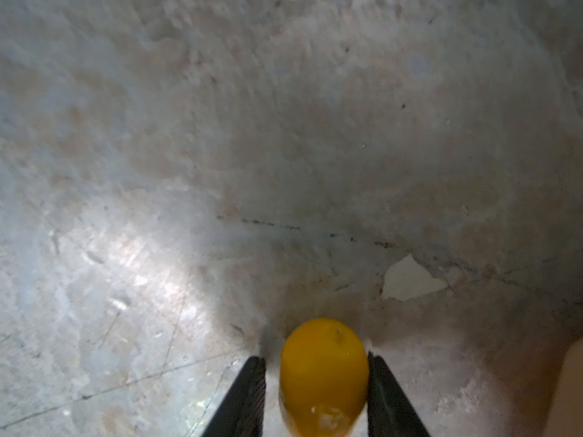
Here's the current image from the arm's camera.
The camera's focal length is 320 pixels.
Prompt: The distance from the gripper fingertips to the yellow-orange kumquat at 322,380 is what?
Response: 1.6 cm

